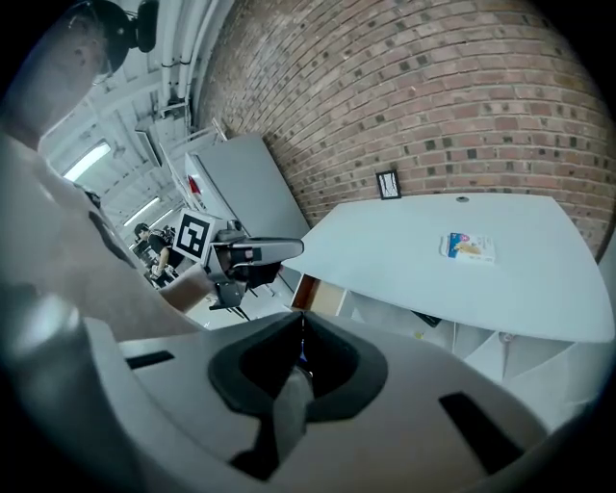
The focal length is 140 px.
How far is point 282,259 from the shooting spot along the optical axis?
0.214 metres

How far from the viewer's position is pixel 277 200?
1.102 metres

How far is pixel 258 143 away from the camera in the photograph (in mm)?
947

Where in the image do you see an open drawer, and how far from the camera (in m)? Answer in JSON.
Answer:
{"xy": [318, 293], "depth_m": 0.795}

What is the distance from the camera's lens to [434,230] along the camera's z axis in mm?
405

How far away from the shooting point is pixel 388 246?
0.472 meters

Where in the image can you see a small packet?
(468, 247)

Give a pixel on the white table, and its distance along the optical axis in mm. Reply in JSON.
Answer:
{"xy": [386, 241], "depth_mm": 495}

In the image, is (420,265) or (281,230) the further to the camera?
(281,230)

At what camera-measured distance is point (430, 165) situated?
0.499 meters

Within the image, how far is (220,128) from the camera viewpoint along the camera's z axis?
116.8 cm

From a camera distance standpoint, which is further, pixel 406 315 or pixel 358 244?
pixel 406 315

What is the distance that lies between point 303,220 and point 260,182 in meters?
0.493

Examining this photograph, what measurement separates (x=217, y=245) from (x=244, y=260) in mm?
45

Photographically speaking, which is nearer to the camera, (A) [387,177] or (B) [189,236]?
(B) [189,236]

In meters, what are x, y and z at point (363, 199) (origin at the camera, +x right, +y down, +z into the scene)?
(0.368, -0.271, 0.875)

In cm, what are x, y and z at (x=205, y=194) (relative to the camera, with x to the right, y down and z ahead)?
(-70.6, -33.2, 88.3)

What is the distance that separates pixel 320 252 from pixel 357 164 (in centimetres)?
55.4

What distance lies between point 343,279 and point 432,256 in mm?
282

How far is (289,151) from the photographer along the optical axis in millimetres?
983
